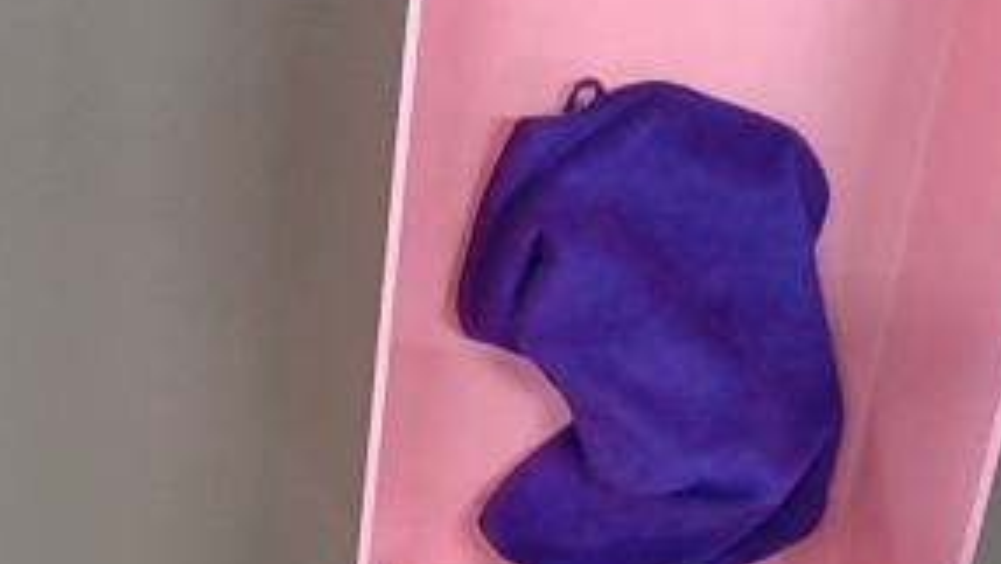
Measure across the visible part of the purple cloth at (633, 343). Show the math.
Actual size ≈ 14.0 cm
Endpoints: (505, 352), (826, 330)
Size in pixels = √((826 − 505)² + (352 − 330)²) = 322 px
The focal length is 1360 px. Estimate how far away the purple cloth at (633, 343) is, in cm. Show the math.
Distance = focal length × actual size / size in pixels = 1360 × 14.0 / 322 = 59.1 cm
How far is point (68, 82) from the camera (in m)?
0.568
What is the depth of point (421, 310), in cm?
60.2
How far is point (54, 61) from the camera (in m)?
0.565
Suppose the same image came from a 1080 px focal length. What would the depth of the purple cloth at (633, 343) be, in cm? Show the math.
Distance = focal length × actual size / size in pixels = 1080 × 14.0 / 322 = 47.0 cm
